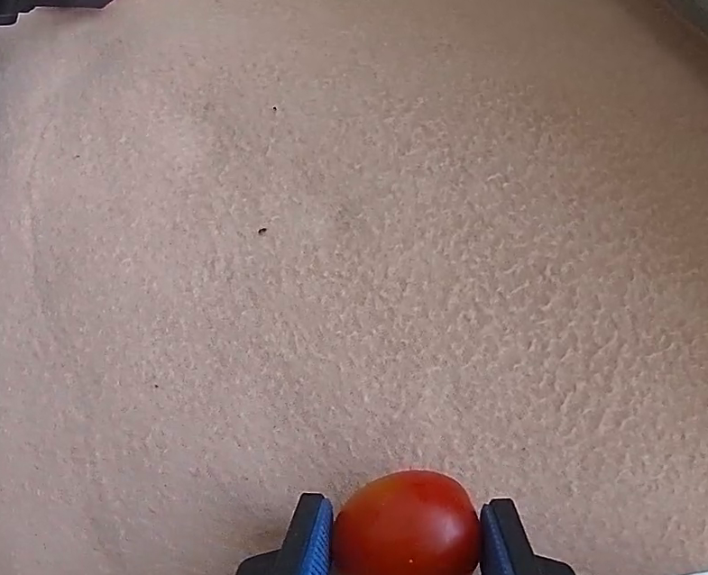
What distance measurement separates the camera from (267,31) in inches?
8.08

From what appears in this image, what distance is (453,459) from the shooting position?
13.3cm

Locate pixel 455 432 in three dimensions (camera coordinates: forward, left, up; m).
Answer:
(0.136, -0.026, -0.036)

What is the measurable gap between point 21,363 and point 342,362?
97 millimetres

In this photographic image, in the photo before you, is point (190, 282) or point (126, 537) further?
point (190, 282)

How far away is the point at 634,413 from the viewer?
0.448 feet

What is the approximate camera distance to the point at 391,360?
0.14m

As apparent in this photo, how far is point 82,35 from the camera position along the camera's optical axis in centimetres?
21.3

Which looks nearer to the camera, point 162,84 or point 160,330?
point 160,330

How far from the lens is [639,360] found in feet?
0.47

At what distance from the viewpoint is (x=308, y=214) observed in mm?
166

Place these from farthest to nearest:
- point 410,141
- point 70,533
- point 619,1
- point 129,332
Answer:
1. point 619,1
2. point 410,141
3. point 129,332
4. point 70,533

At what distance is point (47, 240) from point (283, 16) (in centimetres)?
12.6

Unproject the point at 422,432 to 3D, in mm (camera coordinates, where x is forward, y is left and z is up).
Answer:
(136, -17, -36)

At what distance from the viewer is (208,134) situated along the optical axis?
0.596ft

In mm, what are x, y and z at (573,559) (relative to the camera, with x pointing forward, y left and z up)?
(120, -55, -67)

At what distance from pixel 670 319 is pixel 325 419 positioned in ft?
0.35

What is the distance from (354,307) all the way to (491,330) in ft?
0.12

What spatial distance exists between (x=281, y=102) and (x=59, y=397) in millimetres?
120

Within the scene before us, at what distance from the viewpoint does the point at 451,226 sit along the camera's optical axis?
0.535ft

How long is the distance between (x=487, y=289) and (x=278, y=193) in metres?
0.07

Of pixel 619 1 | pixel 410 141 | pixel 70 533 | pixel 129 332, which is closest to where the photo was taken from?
pixel 70 533
